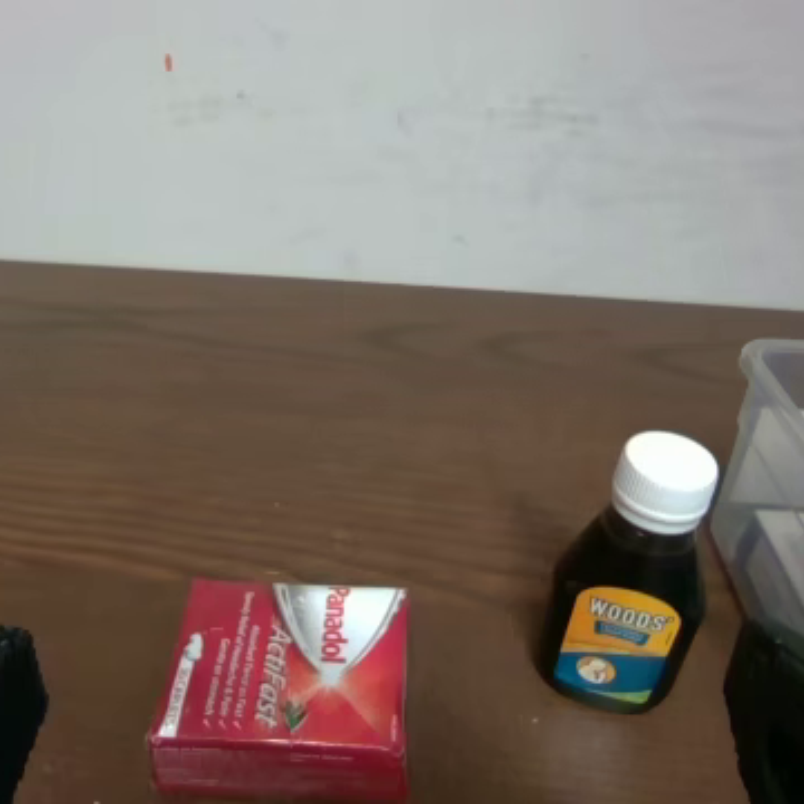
Question: Relative to the bottle at (626, 590), is a leftward gripper move in the camera view a move away from or toward it?
Answer: away from

Question: If this photo were flipped horizontally, would the bottle at (626, 590) appear on the left or right side of the gripper?
Answer: left

